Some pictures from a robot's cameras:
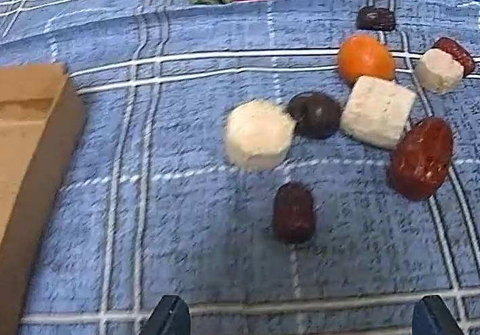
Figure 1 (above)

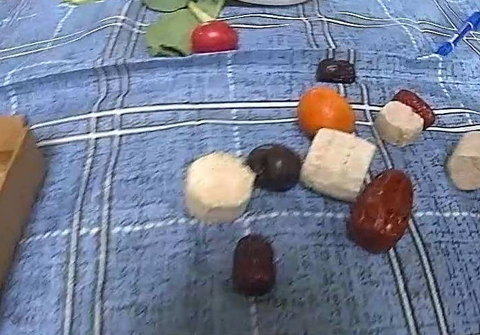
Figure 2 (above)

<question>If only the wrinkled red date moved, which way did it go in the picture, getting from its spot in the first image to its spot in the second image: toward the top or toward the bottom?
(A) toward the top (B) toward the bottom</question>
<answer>B</answer>
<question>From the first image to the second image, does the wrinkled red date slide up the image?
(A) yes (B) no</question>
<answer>B</answer>
